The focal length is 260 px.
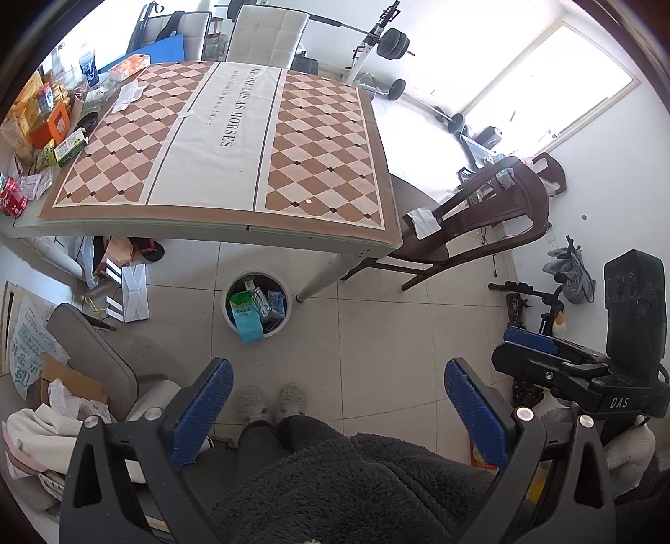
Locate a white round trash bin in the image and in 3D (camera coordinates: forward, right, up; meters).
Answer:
[256, 307], at (0.850, -0.274, -0.078)

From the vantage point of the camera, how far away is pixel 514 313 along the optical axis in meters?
1.661

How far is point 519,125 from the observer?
2.178 metres

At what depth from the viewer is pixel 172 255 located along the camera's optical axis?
99.8 cm

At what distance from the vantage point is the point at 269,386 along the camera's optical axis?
999 mm

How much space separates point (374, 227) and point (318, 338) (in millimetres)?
746

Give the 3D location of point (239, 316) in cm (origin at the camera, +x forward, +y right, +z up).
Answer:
(79.9, -31.8, -10.2)

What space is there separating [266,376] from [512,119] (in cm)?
366.9

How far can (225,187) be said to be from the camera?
41.8 centimetres

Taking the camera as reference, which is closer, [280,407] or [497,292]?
[280,407]

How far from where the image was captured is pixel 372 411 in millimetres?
1126

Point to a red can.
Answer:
[15, 198]

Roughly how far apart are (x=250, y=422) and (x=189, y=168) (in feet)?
2.876

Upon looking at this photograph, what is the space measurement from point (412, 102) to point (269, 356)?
2.894 metres

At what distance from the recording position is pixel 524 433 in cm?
5.6

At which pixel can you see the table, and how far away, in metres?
(235,142), 0.453 metres

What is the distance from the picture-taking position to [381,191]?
556mm

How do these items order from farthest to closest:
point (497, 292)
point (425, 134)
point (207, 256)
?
point (425, 134), point (497, 292), point (207, 256)

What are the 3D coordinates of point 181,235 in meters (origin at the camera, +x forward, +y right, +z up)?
(0.404, -0.286, 0.091)
